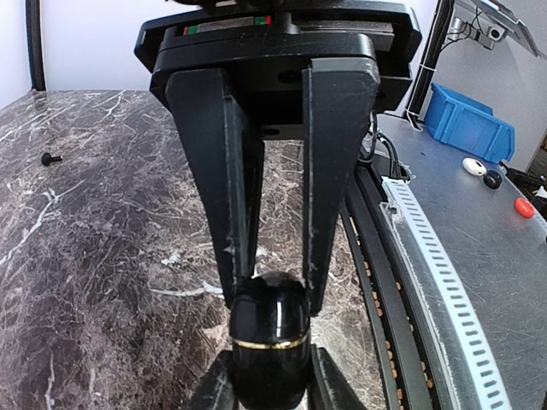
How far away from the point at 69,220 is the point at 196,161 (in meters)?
0.250

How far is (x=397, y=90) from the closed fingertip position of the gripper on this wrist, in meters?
0.110

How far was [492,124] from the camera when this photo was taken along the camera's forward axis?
53.3 cm

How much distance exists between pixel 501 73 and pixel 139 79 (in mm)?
1182

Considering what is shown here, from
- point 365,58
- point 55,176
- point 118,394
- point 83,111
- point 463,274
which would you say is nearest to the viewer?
point 365,58

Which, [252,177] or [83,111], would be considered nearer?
[252,177]

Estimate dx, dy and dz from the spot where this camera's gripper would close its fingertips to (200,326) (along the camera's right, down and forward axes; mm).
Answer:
(-51, 35, 108)

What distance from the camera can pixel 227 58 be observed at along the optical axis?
7.9 centimetres

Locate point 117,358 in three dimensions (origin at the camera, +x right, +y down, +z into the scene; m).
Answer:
(-0.103, 0.105, 0.166)

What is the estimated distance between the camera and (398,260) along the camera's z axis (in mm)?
283

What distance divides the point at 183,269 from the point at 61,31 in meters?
0.741

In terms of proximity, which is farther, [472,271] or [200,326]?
[472,271]

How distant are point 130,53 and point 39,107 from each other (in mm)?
253

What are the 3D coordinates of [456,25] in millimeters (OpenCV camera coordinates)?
(455, -433, 504)

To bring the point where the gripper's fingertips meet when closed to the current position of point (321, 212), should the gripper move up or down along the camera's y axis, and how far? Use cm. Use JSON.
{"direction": "up", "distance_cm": 5.2}

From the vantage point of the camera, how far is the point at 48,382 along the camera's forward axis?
13.6cm

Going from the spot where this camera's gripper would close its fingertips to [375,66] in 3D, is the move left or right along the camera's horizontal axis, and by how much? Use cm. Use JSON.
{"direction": "right", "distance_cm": 2.9}

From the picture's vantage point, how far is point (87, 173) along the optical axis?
1.047ft

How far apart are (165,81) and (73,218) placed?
245 mm

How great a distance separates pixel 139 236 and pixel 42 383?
6.27 inches

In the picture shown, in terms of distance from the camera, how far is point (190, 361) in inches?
6.97

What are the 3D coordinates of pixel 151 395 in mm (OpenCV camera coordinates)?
(-74, 122, 152)

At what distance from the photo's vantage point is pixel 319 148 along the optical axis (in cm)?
7.8

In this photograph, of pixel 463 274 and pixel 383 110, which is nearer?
pixel 383 110

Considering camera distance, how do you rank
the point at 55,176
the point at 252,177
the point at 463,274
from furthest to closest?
the point at 55,176, the point at 463,274, the point at 252,177

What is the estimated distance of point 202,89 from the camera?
81 millimetres

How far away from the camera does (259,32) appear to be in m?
0.079
